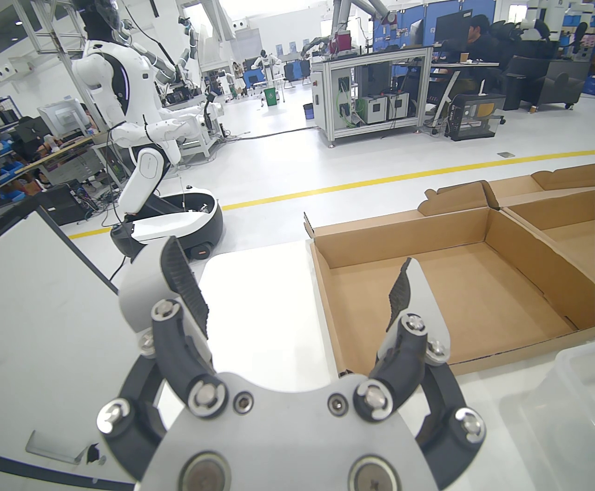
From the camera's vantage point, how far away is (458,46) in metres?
2.160

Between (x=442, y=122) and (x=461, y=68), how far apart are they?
559mm

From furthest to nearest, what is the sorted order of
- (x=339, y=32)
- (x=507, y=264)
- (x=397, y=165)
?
1. (x=339, y=32)
2. (x=397, y=165)
3. (x=507, y=264)

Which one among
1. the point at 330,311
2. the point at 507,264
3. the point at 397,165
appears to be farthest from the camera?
the point at 397,165

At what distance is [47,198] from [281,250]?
3.336 meters

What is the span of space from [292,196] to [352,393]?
6.717 feet

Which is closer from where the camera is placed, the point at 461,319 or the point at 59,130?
the point at 461,319

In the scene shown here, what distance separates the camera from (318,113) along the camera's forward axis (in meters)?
2.875

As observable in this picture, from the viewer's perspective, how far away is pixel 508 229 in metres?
0.334

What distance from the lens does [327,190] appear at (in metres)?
2.029

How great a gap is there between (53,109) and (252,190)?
2.701 meters

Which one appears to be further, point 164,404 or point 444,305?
point 444,305

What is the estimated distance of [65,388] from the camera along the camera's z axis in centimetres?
36.4

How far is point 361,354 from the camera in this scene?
28.2 cm

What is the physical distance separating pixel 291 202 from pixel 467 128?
2258 millimetres

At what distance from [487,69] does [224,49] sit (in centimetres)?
545.2

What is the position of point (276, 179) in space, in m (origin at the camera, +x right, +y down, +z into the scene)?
(-0.125, -0.731, 2.355)

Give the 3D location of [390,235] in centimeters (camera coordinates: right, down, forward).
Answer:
(17.6, -2.2, 38.4)

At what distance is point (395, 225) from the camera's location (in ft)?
1.241

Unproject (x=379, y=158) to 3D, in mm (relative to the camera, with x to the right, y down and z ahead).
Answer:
(956, -945, 2323)

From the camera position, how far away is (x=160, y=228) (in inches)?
53.73

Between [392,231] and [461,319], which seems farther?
[392,231]

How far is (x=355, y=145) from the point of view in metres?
2.678
